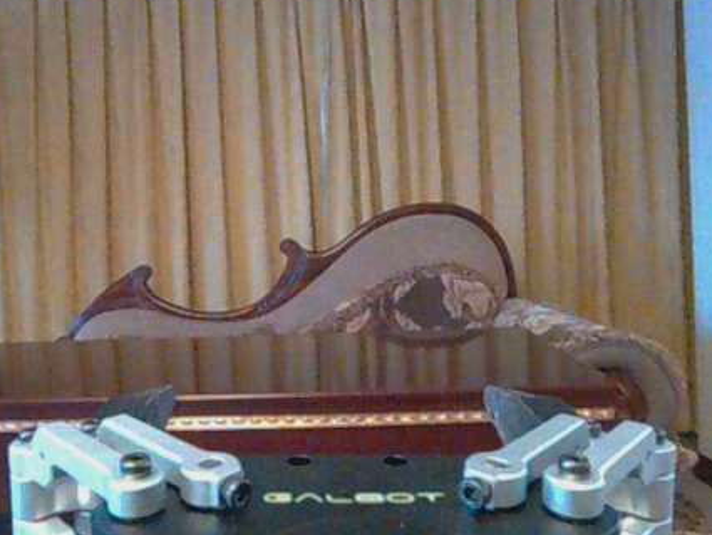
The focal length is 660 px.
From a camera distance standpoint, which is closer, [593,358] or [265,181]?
[593,358]

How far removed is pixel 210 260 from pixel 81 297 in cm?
62.2

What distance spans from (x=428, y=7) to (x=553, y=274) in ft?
4.35

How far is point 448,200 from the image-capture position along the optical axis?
299.7cm

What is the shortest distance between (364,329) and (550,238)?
4.103 feet

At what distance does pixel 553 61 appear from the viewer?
9.755ft

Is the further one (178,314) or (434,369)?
(178,314)

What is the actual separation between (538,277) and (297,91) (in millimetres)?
1369

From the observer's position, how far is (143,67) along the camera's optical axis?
289.4cm

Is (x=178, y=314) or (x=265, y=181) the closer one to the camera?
(x=178, y=314)

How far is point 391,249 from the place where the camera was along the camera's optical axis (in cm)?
239.6

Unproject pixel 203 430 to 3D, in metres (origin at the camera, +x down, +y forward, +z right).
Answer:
(0.202, 0.808, -0.190)

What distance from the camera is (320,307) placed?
7.806ft

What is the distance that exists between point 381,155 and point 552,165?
2.504ft

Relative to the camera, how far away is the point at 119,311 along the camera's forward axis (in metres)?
2.40

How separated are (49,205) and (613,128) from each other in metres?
2.58

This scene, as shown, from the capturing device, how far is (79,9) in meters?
2.87

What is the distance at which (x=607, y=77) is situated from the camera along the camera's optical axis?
2.98 metres

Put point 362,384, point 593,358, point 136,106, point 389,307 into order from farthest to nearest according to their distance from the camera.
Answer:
point 136,106 → point 389,307 → point 593,358 → point 362,384

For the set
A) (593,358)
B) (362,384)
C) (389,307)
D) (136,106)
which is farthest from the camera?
(136,106)

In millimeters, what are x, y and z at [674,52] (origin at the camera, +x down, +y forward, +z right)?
(-949, 2978, 1400)

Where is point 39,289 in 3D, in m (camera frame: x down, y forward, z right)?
(0.103, 2.937, -1.472)

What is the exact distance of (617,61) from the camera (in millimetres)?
2981
